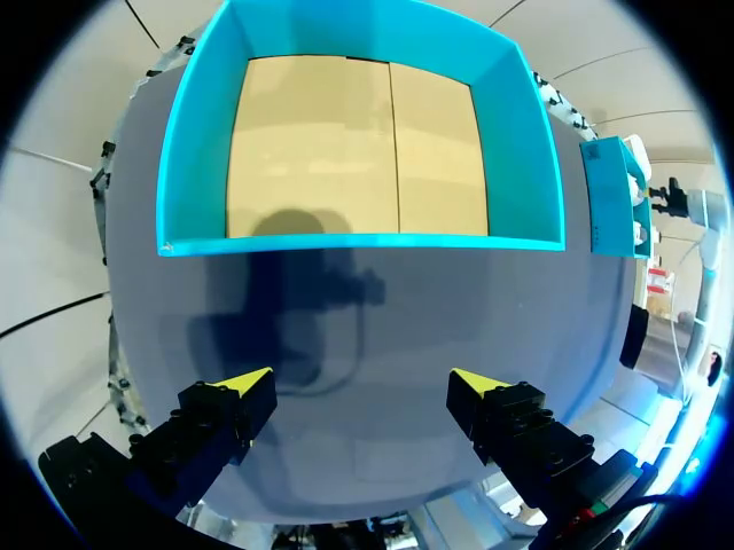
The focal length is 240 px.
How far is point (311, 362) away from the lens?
30.2cm

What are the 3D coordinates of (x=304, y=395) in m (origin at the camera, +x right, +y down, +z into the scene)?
(-0.085, 0.163, 0.306)

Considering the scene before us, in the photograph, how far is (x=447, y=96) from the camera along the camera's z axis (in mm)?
283

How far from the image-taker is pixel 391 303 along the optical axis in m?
0.313

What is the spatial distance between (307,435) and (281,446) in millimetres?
54

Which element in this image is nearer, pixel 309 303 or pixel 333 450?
pixel 309 303

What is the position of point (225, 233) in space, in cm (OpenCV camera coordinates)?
(-16.8, -5.6, 25.3)

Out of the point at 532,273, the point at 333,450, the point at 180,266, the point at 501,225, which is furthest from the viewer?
the point at 532,273

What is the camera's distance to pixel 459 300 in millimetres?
335

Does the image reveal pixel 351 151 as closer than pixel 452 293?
Yes

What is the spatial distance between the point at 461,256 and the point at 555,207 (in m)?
0.155

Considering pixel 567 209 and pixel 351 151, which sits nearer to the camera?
pixel 351 151

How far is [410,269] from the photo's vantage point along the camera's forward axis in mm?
312

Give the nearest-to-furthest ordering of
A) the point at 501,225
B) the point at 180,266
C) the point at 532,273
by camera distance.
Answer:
1. the point at 180,266
2. the point at 501,225
3. the point at 532,273

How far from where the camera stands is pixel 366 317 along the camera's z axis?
0.308 m

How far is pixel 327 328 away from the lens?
300 mm

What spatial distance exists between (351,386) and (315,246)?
243 millimetres

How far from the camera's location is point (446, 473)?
1.329ft

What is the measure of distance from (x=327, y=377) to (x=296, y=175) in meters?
0.263

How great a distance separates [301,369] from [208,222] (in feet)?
0.704

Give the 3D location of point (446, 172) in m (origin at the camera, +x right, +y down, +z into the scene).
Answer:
(0.113, -0.149, 0.299)

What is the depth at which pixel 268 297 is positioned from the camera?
0.279 m

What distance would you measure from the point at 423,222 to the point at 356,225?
0.089m
